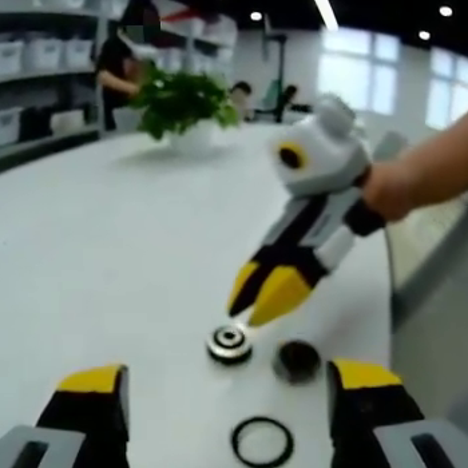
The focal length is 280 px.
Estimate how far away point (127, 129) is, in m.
1.335
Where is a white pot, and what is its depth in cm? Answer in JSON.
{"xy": [198, 141], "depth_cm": 88.0}
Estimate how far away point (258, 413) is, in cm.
19.7
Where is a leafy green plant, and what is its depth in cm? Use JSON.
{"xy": [179, 99], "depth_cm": 76.0}
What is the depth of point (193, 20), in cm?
281.0
